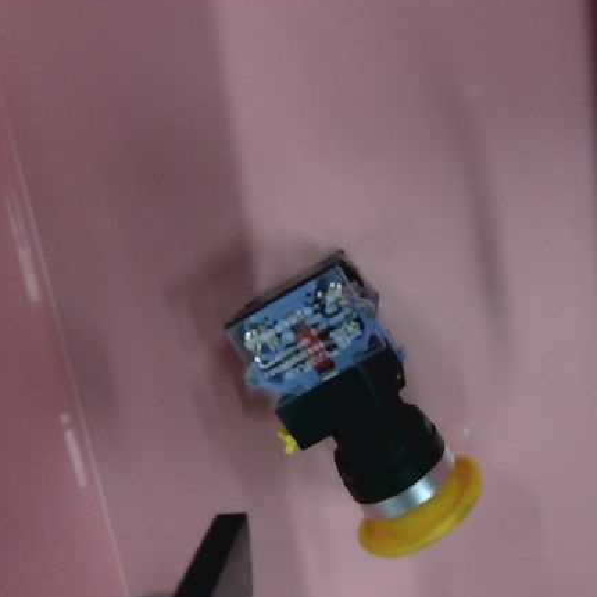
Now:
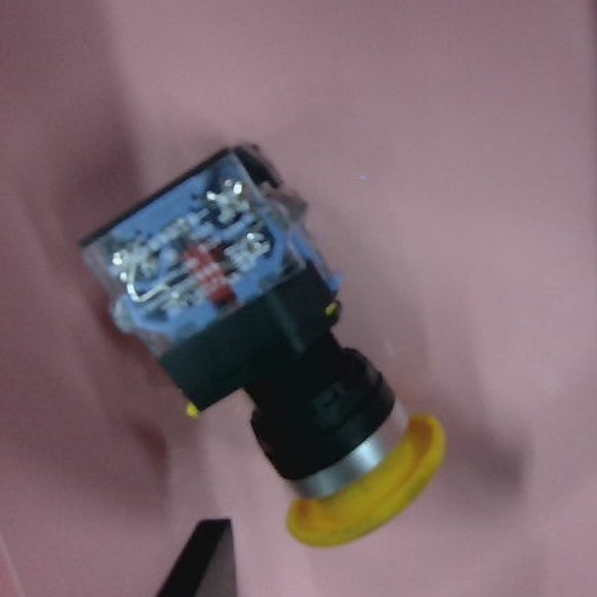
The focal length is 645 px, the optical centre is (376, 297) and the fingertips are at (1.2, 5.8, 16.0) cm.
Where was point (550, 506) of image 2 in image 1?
[563, 532]
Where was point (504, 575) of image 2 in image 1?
[526, 588]
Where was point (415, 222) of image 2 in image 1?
[460, 307]
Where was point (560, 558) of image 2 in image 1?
[571, 576]
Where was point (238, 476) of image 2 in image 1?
[312, 500]
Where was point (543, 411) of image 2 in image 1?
[558, 456]
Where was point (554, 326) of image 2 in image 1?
[566, 391]
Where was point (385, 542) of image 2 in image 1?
[435, 555]
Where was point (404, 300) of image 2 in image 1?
[450, 367]
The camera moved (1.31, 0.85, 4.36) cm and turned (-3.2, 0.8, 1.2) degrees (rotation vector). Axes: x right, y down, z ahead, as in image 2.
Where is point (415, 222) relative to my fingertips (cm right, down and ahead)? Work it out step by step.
Match in image 1: (460, 307)
Lens distortion: small
With the camera's turn undone = (460, 307) rotated by (3.2, -0.8, -1.2) degrees = (451, 269)
Shift in y = 269 - 222 = 47 px
Pixels from centre = 269 - 297 = -28 px
Depth = (focal length × move down - pixels from centre × move ahead) / shift = (645 × 0.85 - (-28) × 4.36) / 47 = (548.25 - (-122.08)) / 47 = 670.33 / 47 = 14.3 cm
Right of the camera = (x - centre x) × depth / focal length = (415 - 376) × 14.3 / 645 = 0.9 cm
Down from the camera = (y - centre y) × depth / focal length = (222 - 297) × 14.3 / 645 = -1.7 cm
From the fingertips = (right, down, depth) - fingertips = (0.9, -1.7, 14.3) - (1.2, 5.8, 16.0) = (-0.3, -7.5, -1.7) cm
Would the fingertips close on that exact spot? no
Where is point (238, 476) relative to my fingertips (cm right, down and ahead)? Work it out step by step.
Match in image 1: (312, 500)
Lens distortion: small
With the camera's turn undone = (312, 500) rotated by (3.2, -0.8, -1.2) degrees = (308, 463)
Shift in x = 308 - 238 = 70 px
Pixels from centre = 308 - 376 = -68 px
Depth = (focal length × move right - pixels from centre × move ahead) / shift = (645 × 1.31 - (-68) × 4.36) / 70 = (844.95 - (-296.48)) / 70 = 1141.43 / 70 = 16.3 cm
Right of the camera = (x - centre x) × depth / focal length = (238 - 376) × 16.3 / 645 = -3.5 cm
Down from the camera = (y - centre y) × depth / focal length = (476 - 297) × 16.3 / 645 = 4.5 cm
From the fingertips = (right, down, depth) - fingertips = (-3.5, 4.5, 16.3) - (1.2, 5.8, 16.0) = (-4.7, -1.3, 0.3) cm
Would the fingertips close on that exact spot? maybe
